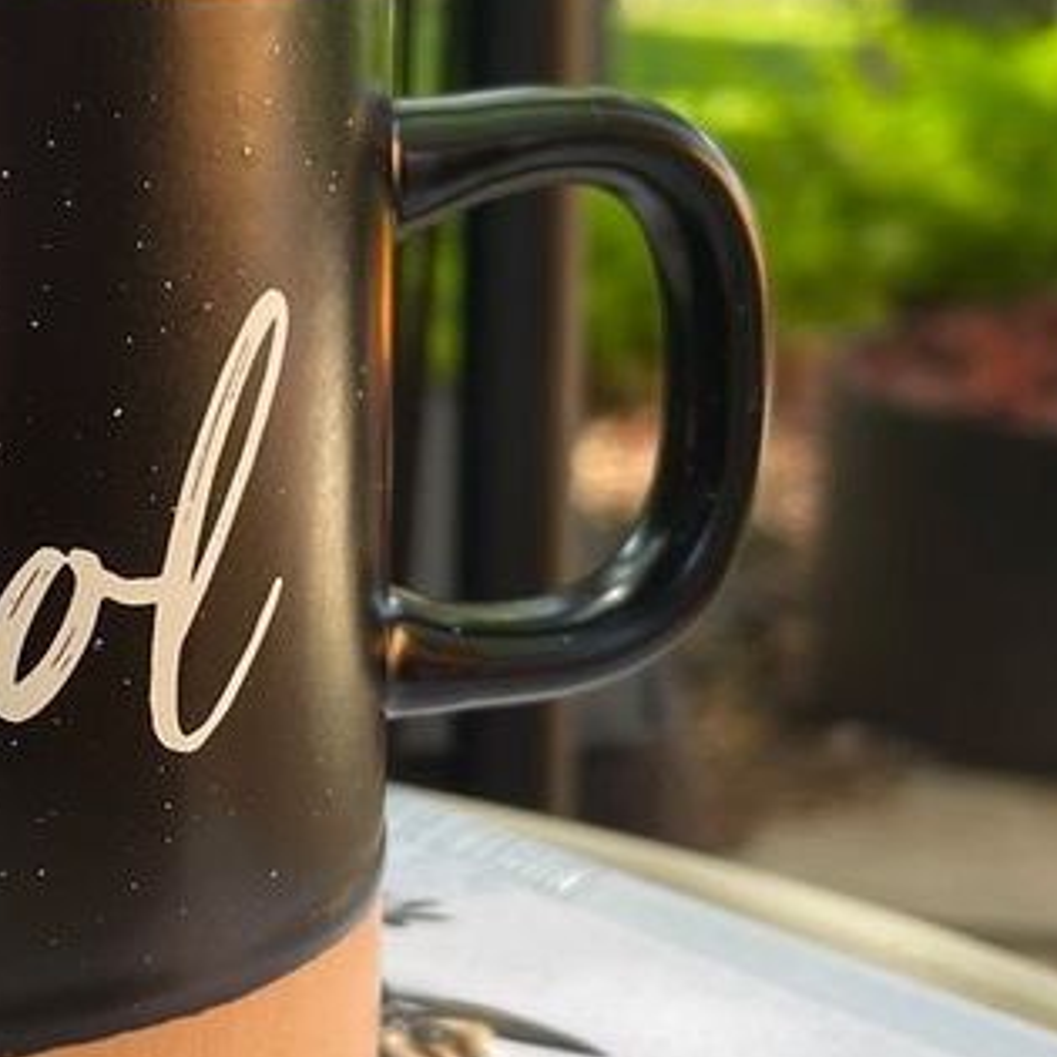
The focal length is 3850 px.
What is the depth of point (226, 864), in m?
0.268
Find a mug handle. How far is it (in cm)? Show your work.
Position in the image: (689, 387)
Opposite edges: (582, 689), (622, 98)
Span in pixels = sqrt((622 - 582)^2 + (689 - 98)^2) = 592 px
Real span: about 4.6 cm
Depth = focal length * real span / span in pixels = 3850 * 4.6 / 592 = 29.9 cm
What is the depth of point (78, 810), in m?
0.258
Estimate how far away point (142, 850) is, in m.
0.262
